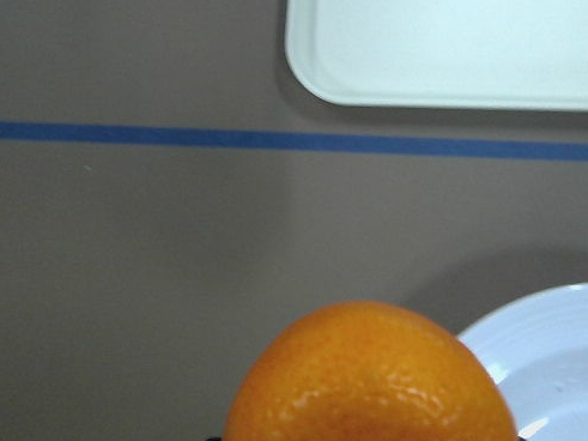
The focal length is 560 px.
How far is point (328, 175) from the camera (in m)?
0.30
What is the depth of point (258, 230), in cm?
29.7
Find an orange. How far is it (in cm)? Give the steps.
Location: (362, 372)
Edges: (248, 372), (485, 372)
Size in pixels = 485 - 248 = 237 px
Real size ≈ 7.4 cm
Distance = focal length · real size / size in pixels = 560 · 7.4 / 237 = 17.5 cm
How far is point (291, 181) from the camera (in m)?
0.30
